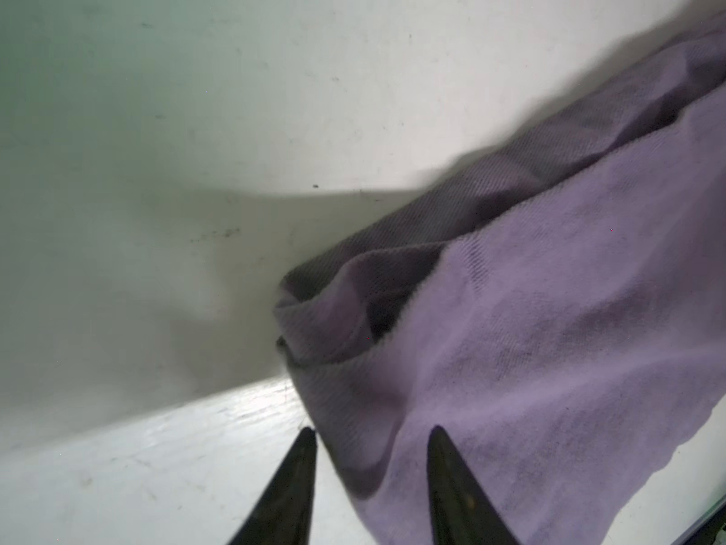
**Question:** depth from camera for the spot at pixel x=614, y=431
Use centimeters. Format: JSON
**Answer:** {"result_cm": 18.1}

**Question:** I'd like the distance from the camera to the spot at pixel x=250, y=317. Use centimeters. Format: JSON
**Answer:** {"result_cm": 10.5}

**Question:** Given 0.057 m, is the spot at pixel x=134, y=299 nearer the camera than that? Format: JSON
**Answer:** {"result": false}

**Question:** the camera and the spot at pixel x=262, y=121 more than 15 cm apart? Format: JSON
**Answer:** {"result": false}

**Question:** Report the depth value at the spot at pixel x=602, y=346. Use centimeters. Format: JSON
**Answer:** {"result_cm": 14.7}

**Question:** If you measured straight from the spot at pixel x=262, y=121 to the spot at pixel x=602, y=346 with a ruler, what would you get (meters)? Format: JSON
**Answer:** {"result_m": 0.175}

